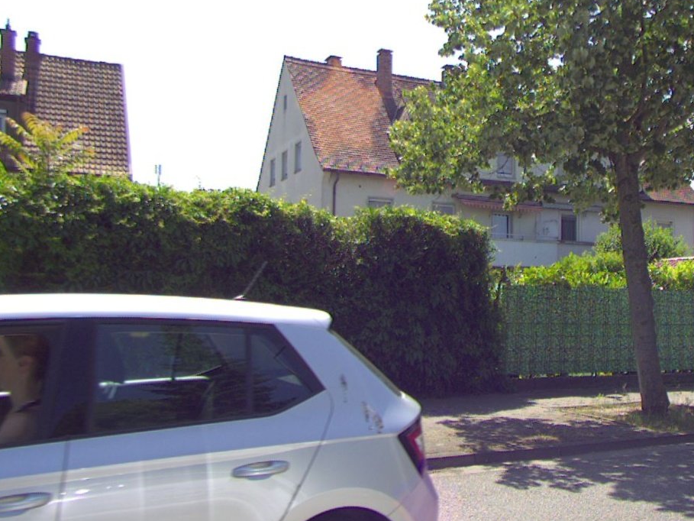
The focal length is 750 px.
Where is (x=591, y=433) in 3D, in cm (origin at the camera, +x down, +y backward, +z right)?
(189, -827, 277)

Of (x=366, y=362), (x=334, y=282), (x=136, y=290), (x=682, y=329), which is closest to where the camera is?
(x=366, y=362)

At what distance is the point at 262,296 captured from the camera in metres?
9.83

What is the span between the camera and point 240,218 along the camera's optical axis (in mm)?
9841

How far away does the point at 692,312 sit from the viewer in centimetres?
1346

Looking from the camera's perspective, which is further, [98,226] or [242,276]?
[242,276]

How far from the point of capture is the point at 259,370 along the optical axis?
3.08 metres

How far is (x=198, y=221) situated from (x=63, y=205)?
1.54 m

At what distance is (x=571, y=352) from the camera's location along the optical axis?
12.3 metres

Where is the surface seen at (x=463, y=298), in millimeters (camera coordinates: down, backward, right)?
(554, -11258, 1758)

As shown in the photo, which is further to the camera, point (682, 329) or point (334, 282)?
point (682, 329)

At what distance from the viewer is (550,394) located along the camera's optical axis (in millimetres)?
11958

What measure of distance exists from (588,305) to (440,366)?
9865 millimetres

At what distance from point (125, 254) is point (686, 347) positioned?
9.97 meters

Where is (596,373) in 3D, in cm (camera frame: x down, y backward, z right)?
(187, -1252, 428)

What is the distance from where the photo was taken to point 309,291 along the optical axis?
10269 millimetres

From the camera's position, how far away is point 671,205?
3770cm

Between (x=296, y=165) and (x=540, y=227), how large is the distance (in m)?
11.3

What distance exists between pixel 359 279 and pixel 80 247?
3620 millimetres

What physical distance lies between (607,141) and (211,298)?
516cm

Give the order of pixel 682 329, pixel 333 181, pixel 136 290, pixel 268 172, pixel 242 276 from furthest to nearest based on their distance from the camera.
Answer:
pixel 268 172
pixel 333 181
pixel 682 329
pixel 242 276
pixel 136 290

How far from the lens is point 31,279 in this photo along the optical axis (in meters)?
8.78

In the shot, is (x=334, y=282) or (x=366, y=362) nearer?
(x=366, y=362)
